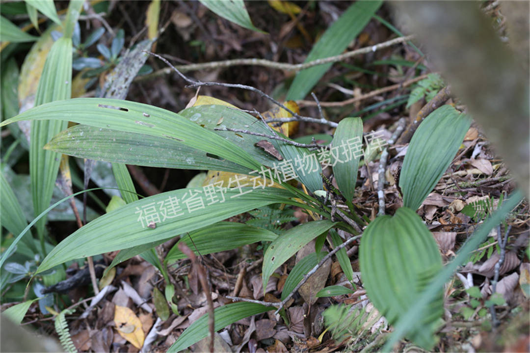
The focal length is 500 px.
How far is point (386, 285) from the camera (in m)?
0.510
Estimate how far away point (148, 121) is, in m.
0.708
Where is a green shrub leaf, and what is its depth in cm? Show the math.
Pixel: (401, 270)
Opposite edges: (388, 215), (419, 345)
Span in pixels = √((419 − 388)² + (345 − 215)²) = 134 px
Actual span ≈ 14.0 cm
Distance from the camera = focal length × actual span ÷ span in pixels = 500 × 14.0 ÷ 134 = 52.2 cm
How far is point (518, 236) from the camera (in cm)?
65.2
